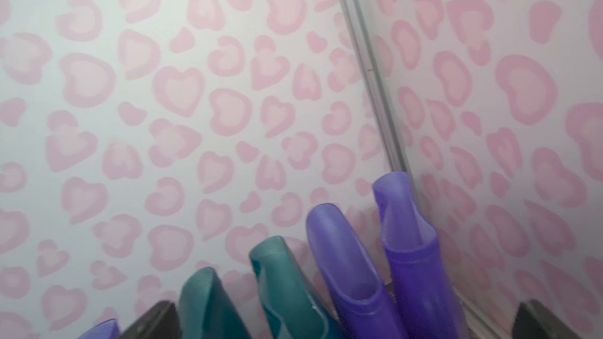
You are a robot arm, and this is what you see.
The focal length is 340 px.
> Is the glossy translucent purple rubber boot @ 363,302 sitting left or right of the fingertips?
Right, as far as I can tell.
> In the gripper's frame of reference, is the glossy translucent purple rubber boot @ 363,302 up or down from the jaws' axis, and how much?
Move the gripper 15.8cm down.
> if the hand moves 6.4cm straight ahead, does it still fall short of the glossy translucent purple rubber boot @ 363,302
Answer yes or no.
Yes.
